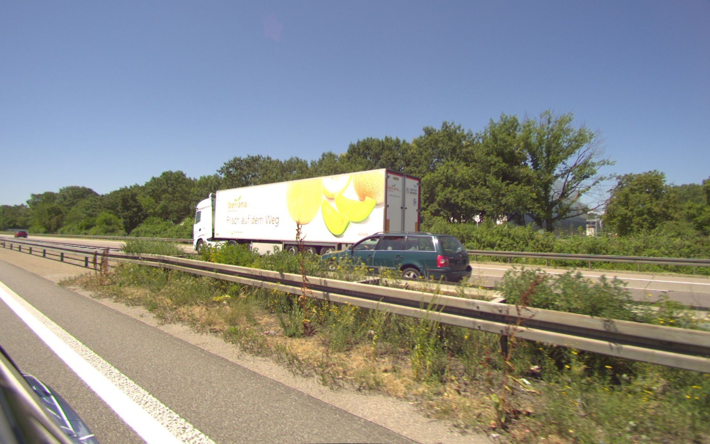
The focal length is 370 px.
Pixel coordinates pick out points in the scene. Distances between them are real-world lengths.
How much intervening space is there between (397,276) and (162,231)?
2401 inches

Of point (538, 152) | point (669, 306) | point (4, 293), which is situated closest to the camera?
point (669, 306)

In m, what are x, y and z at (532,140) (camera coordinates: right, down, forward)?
(16.41, -6.98, 33.09)

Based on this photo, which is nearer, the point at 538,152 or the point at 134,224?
the point at 538,152

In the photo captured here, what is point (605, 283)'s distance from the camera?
304cm

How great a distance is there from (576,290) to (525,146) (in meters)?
35.5

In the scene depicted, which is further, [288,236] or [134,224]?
[134,224]

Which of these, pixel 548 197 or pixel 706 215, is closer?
pixel 548 197

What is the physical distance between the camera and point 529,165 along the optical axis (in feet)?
128

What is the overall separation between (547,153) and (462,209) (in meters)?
26.4

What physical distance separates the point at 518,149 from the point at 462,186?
1125 inches

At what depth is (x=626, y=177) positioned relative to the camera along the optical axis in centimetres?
5132

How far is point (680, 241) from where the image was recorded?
1972 cm

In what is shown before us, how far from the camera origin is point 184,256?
8899 mm

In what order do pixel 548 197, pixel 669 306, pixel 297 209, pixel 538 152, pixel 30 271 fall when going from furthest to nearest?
1. pixel 548 197
2. pixel 538 152
3. pixel 297 209
4. pixel 30 271
5. pixel 669 306

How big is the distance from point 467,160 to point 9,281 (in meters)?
40.1

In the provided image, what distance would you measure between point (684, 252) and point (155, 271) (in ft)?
77.4

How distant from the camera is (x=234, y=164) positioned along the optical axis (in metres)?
68.0

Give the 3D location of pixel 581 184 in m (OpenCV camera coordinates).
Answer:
(23.47, -3.57, 37.37)

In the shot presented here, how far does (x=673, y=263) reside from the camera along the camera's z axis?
16415 millimetres

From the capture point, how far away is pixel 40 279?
10699 mm

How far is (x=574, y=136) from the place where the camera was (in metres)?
35.0

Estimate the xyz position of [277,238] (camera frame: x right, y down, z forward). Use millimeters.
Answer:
(-3704, 895, 19024)
